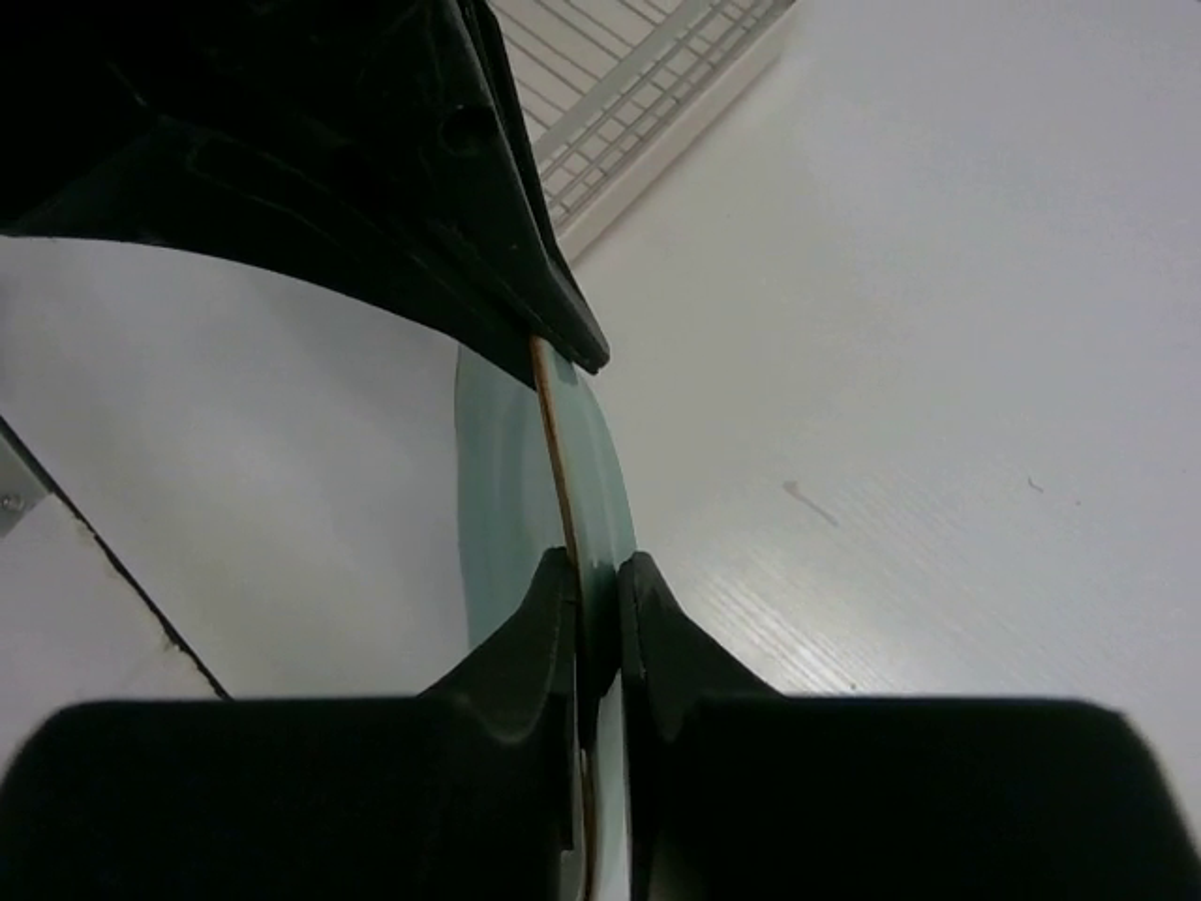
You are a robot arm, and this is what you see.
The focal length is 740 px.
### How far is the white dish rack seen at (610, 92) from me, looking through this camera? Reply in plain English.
The camera is 32.1 cm from the white dish rack seen at (610, 92).

